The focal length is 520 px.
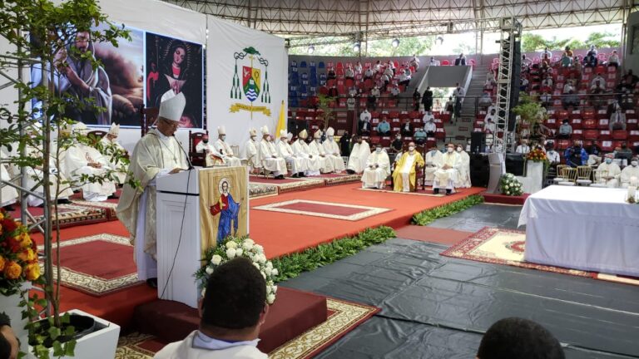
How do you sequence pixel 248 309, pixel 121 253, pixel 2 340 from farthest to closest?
pixel 121 253, pixel 2 340, pixel 248 309

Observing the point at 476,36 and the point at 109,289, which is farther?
the point at 476,36

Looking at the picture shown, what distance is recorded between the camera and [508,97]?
12.3m

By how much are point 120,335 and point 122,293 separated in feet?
1.13

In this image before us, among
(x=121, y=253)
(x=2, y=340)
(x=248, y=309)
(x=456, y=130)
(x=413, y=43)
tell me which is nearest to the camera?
(x=248, y=309)

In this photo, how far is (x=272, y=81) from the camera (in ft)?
53.0

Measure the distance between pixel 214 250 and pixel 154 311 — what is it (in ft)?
1.79

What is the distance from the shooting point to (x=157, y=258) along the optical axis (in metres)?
3.60

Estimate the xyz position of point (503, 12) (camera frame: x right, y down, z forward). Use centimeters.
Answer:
(808, -732, 2262)

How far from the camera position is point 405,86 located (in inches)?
873

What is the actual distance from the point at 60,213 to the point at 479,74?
19.4 m

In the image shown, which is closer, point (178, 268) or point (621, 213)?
point (178, 268)

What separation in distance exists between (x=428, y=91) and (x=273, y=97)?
22.1ft

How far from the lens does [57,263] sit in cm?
234

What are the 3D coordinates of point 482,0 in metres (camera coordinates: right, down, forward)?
(7.10, -7.79, 22.41)

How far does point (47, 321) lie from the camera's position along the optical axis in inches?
97.8

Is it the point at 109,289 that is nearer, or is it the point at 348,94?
the point at 109,289

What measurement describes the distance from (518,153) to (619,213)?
7429 mm

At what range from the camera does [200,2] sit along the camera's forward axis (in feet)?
71.3

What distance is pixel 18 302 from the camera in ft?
7.15

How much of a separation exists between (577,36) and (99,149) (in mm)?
31851

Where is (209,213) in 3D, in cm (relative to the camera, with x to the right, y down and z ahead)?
(-73, 22, 343)

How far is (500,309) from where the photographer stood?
4.09m
